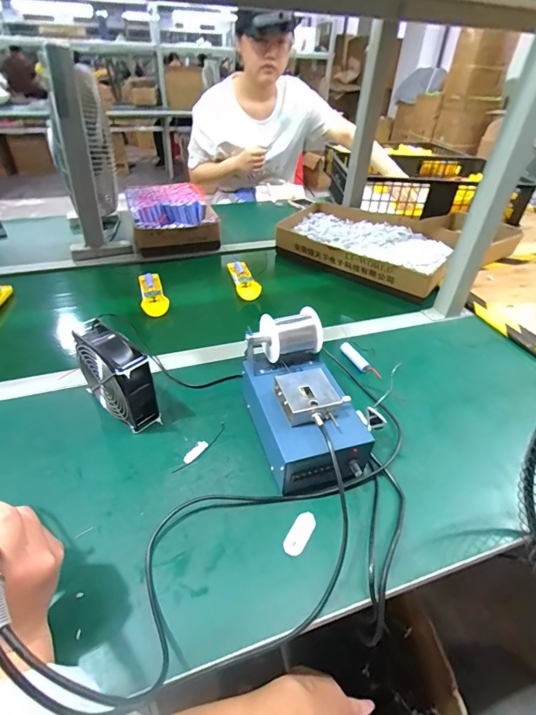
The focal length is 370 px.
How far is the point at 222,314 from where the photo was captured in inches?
31.87

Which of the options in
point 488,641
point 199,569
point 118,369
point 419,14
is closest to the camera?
point 199,569

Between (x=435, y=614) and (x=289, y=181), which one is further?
(x=289, y=181)

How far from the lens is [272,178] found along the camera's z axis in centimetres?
138.0

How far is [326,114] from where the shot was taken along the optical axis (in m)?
1.265

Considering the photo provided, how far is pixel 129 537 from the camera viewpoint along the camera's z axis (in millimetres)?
400

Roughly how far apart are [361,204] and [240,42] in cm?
58.1

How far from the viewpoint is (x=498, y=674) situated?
84.6 cm

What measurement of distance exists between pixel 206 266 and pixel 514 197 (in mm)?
952

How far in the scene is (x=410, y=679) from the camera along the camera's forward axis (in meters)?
0.726

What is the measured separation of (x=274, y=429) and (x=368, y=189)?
91.5 cm

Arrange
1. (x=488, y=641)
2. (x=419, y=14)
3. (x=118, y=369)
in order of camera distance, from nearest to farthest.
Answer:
(x=118, y=369)
(x=419, y=14)
(x=488, y=641)

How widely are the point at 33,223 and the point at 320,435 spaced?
3.489 feet

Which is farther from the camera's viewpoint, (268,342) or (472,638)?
(472,638)

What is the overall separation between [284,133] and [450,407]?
43.89 inches

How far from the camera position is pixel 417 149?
65.65 inches

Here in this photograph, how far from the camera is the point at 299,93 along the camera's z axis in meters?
1.215

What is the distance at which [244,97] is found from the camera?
115.1cm

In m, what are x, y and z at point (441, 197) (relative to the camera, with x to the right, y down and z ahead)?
(0.510, -0.470, 1.087)

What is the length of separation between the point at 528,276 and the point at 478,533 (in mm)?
733

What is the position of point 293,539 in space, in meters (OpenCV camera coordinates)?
(0.028, 0.200, 0.405)

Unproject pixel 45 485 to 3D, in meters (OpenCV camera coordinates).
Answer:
(-0.269, 0.154, 0.446)
